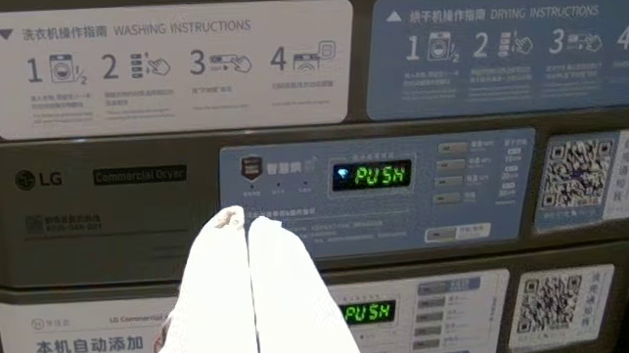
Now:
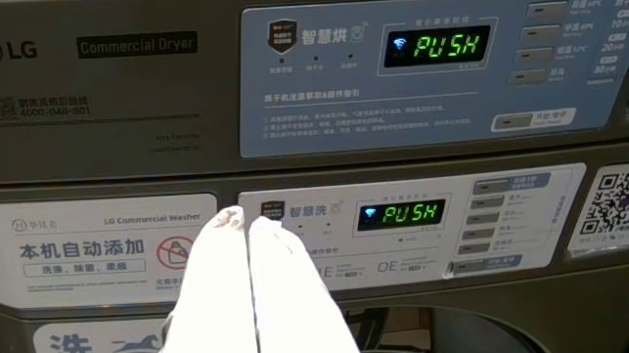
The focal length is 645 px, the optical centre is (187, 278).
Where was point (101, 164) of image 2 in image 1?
[108, 270]
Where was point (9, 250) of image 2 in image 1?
[27, 347]
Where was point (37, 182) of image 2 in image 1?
[55, 285]
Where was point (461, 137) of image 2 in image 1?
[401, 247]
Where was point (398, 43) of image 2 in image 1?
[341, 173]
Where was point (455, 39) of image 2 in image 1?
[385, 170]
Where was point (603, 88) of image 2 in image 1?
[508, 207]
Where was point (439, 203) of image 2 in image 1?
[391, 304]
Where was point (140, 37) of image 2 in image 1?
[142, 169]
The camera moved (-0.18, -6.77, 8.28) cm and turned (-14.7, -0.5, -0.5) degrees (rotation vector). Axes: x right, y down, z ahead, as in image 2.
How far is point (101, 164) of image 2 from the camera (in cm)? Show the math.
Match in image 1: (108, 270)
Lens distortion: small
Without the rotation = (108, 270) rotated by (14.7, 0.5, 0.5) degrees = (112, 100)
Disparity in y = 100 - 164 = -64 px
Pixels from centre = 100 - 278 = -178 px
Depth = (focal length * move down - pixels from centre * move ahead) / disparity = (645 * (-6.77) - (-178) * 8.28) / (-64) = (-4366.65 - (-1473.84)) / (-64) = -2892.81 / (-64) = 45.2 cm
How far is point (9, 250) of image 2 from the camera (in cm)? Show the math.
Match in image 1: (27, 347)
Lens distortion: small
Without the rotation = (27, 347) rotated by (14.7, 0.5, 0.5) degrees = (32, 179)
Disparity in y = 179 - 250 = -71 px
Pixels from centre = 179 - 278 = -99 px
Depth = (focal length * move down - pixels from centre * move ahead) / disparity = (645 * (-6.77) - (-99) * 8.28) / (-71) = (-4366.65 - (-819.72)) / (-71) = -3546.93 / (-71) = 50.0 cm
